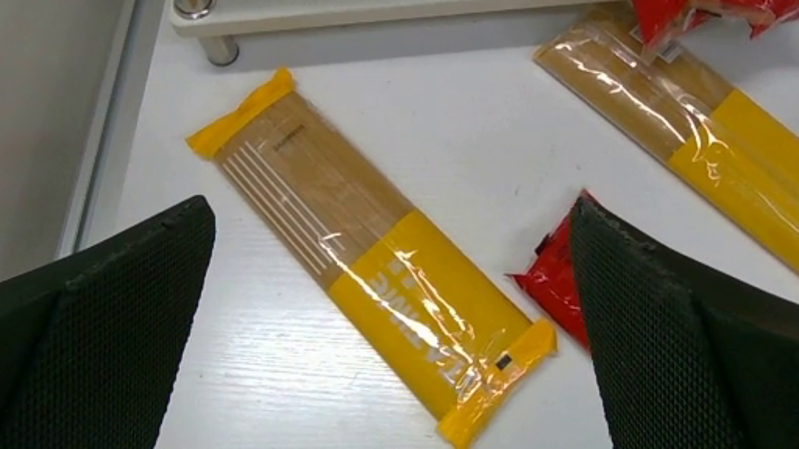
For the fingertips to be even with the yellow pack at pixel [448, 332], the arm must advance 2.6 inches.
The yellow pack at pixel [448, 332] lies to the gripper's right.
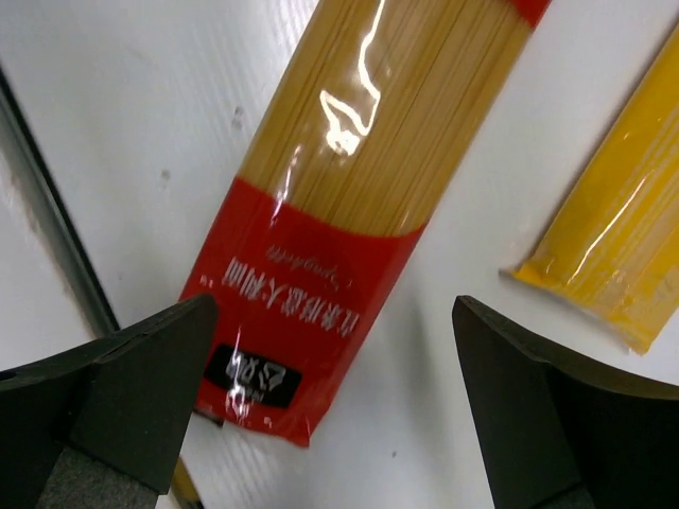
For the fingertips to be even with the yellow pack, the arm must advance 1.5 inches.
The yellow pack lies to the gripper's right.
